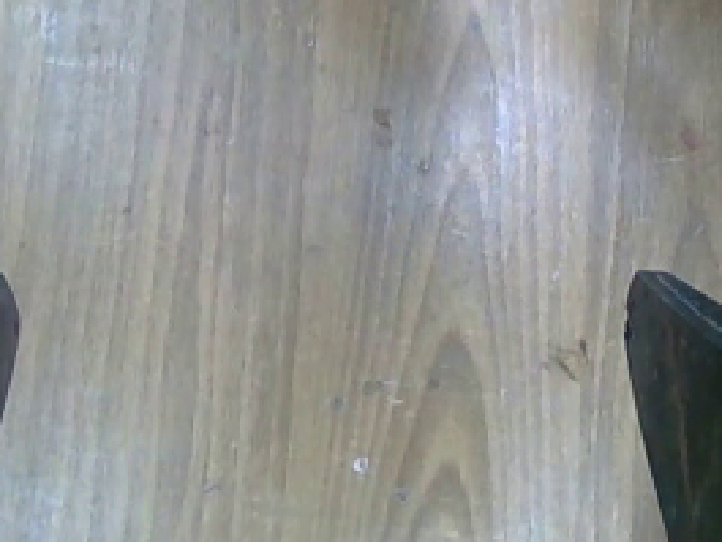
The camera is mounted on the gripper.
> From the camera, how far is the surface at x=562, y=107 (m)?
0.302 meters
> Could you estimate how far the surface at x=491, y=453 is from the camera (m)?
0.297 meters
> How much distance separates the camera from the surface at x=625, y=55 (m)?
0.303 meters
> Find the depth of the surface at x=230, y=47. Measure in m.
0.300 meters
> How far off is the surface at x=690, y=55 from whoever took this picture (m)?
0.304 meters
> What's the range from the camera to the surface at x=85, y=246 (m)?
0.296 meters
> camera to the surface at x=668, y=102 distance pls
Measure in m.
0.303 meters
